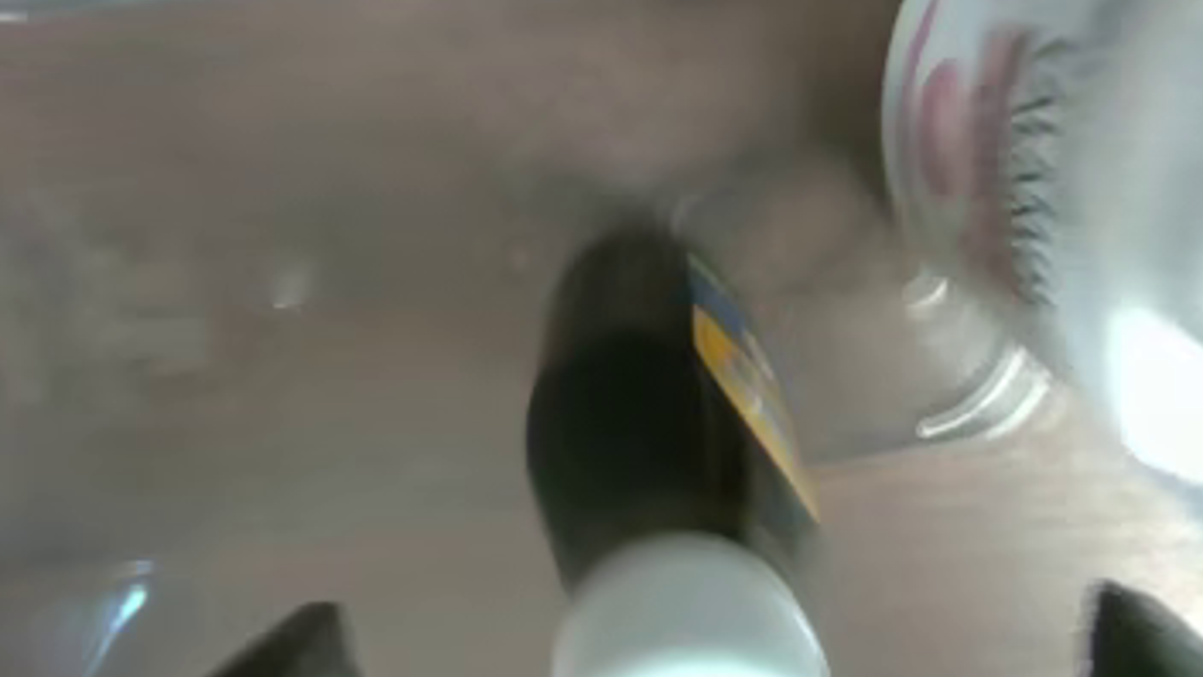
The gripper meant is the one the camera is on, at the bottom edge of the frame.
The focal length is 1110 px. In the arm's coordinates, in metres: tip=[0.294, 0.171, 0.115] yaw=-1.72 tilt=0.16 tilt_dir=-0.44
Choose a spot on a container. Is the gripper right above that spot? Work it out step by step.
Container: pixel (117, 158)
Where the gripper would land: (647, 265)
Gap right in the image ~ -0.100 m
Gap up in the image ~ 0.021 m
Image right, in the arm's axes = (cos(yaw), sin(yaw)) = (cos(-1.72), sin(-1.72)) = (-0.149, -0.989)
Image up, in the arm's axes = (-sin(yaw), cos(yaw)) = (0.989, -0.149)
Move = gap right * image right + gap up * image up = -0.100 * (-0.149, -0.989) + 0.021 * (0.989, -0.149) = (0.036, 0.096) m
Target = tip + move = (0.294, 0.171) + (0.036, 0.096) = (0.330, 0.267) m
Length of the move = sqrt(0.036**2 + 0.096**2) = 0.103 m
Lined up (within 0.02 m)? 0.103 >= 0.02, so no
